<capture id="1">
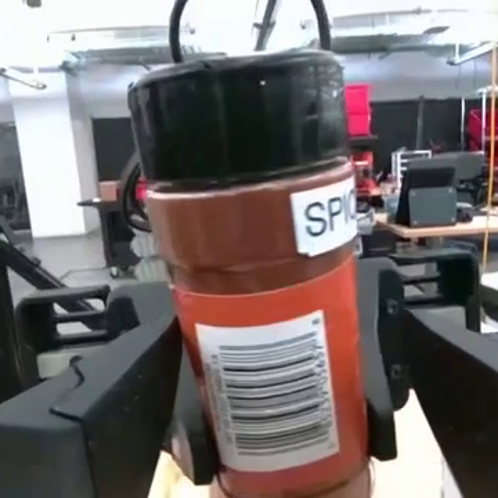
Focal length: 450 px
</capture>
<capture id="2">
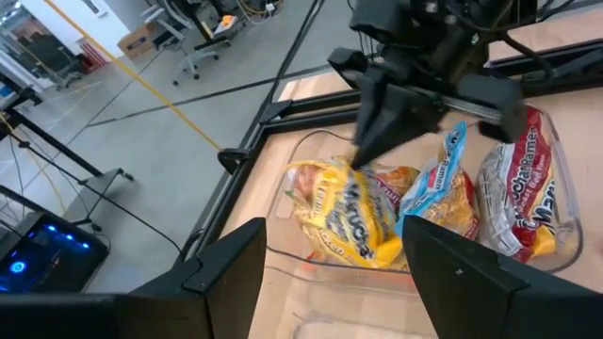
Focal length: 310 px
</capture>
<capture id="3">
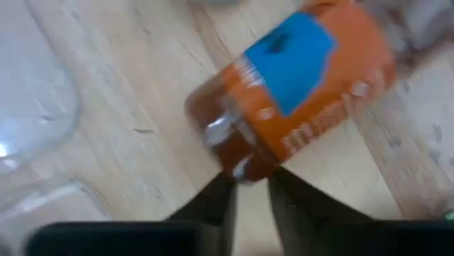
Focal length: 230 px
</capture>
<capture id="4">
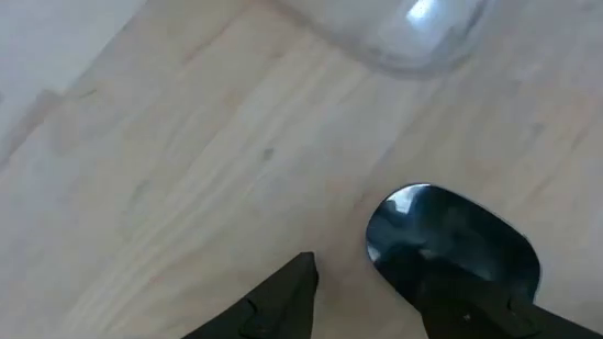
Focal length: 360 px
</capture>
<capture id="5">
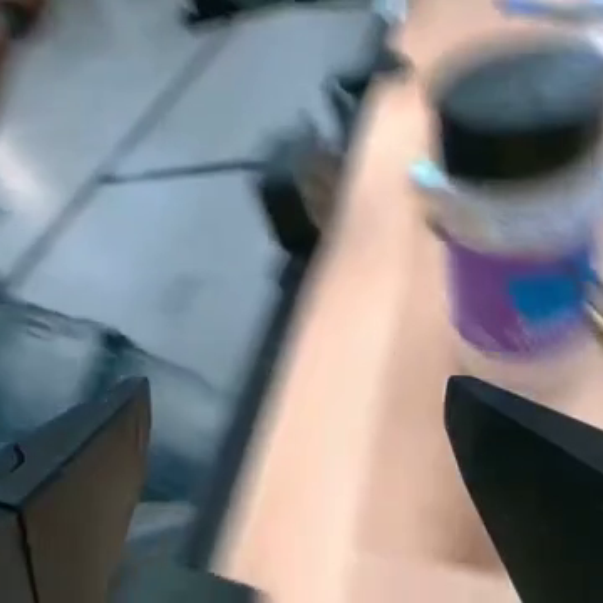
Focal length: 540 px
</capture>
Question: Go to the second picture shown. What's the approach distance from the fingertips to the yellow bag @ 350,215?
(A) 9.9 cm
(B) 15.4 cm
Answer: (B) 15.4 cm

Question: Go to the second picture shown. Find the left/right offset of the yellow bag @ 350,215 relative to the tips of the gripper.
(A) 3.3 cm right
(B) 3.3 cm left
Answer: (A) 3.3 cm right

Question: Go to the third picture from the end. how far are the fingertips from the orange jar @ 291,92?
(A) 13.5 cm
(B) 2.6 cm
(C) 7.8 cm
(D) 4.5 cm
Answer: (D) 4.5 cm

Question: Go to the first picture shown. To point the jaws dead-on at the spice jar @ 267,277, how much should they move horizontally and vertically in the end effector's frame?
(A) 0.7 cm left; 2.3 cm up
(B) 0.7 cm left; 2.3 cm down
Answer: (A) 0.7 cm left; 2.3 cm up

